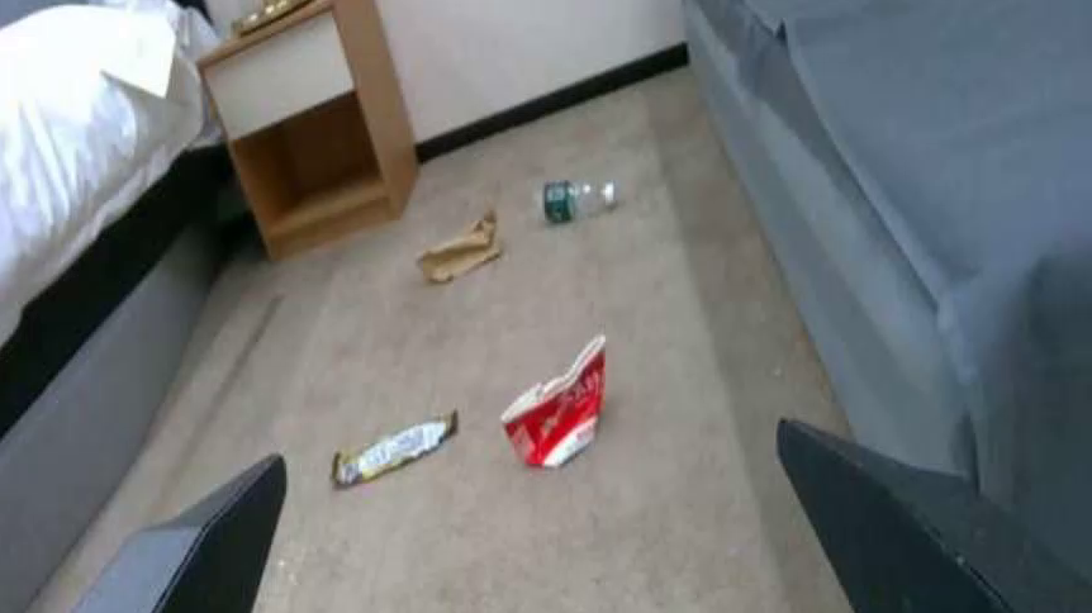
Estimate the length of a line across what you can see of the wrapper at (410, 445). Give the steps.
Physical span ≈ 20.1 cm
Edges: (332, 475), (455, 428)
Span in pixels = √((455 - 332)² + (475 - 428)²) = 132 px
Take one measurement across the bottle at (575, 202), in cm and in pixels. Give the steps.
Physical span ≈ 15.7 cm
Edges: (540, 202), (616, 202)
Span in pixels = 616 - 540 = 76 px
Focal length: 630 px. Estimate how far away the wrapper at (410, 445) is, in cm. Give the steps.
Distance = focal length × physical span / span in pixels = 630 × 20.1 / 132 = 95.9 cm
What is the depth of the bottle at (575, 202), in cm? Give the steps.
Distance = focal length × physical span / span in pixels = 630 × 15.7 / 76 = 130.1 cm
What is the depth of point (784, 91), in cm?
66.9
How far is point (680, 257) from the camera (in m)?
1.080
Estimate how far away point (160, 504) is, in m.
1.097
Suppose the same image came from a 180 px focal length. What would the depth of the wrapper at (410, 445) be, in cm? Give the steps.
Distance = focal length × physical span / span in pixels = 180 × 20.1 / 132 = 27.4 cm
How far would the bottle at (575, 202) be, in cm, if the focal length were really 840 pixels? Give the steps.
Distance = focal length × physical span / span in pixels = 840 × 15.7 / 76 = 173.5 cm
